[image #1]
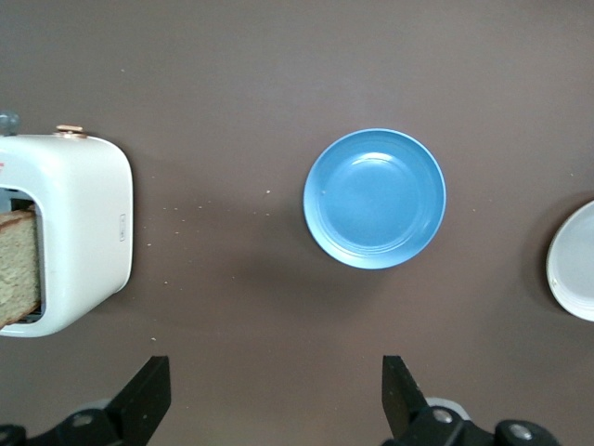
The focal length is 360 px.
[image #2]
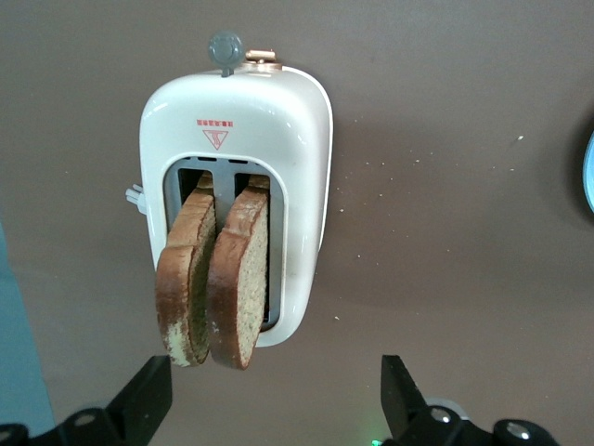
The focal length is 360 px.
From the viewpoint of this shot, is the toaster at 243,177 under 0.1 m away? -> no
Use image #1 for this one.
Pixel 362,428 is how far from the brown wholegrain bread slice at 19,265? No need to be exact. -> I get 0.56 m.
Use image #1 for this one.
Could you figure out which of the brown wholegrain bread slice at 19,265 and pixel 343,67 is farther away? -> I think pixel 343,67.
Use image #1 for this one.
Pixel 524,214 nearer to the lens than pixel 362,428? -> yes
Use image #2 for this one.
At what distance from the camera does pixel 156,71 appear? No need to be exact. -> Roughly 0.38 m.
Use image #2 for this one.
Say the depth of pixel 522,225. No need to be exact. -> That's 0.40 m.
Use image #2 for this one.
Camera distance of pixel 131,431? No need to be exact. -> Approximately 0.12 m.
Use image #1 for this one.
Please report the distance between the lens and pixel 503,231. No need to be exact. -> 0.54 m.
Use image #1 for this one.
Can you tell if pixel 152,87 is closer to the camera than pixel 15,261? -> no
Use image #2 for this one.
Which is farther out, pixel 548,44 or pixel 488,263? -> Pixel 488,263 is more distant.
